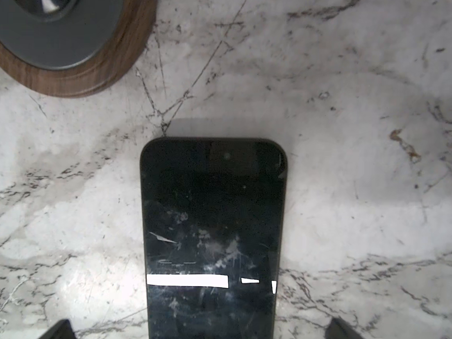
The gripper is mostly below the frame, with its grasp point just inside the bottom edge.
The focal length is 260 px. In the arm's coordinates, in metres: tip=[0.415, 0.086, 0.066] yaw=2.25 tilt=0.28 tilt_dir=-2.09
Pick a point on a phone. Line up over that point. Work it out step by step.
Phone: pixel (213, 183)
Where the gripper would land: (204, 269)
Gap right in the image ≈ 0.005 m
Gap up in the image ≈ 0.044 m
Image right, in the arm's axes = (cos(yaw), sin(yaw)) = (cos(2.25), sin(2.25)) = (-0.628, 0.778)
Image up, in the arm's axes = (-sin(yaw), cos(yaw)) = (-0.778, -0.628)
Move = gap right * image right + gap up * image up = 0.005 * (-0.628, 0.778) + 0.044 * (-0.778, -0.628) = (-0.037, -0.024) m
New position = tip + move = (0.415, 0.086) + (-0.037, -0.024) = (0.378, 0.062) m
Length of the move = sqrt((-0.037)^2 + (-0.024)^2) = 0.044 m
Lined up already (within 0.02 m)? 0.044 >= 0.02, so no
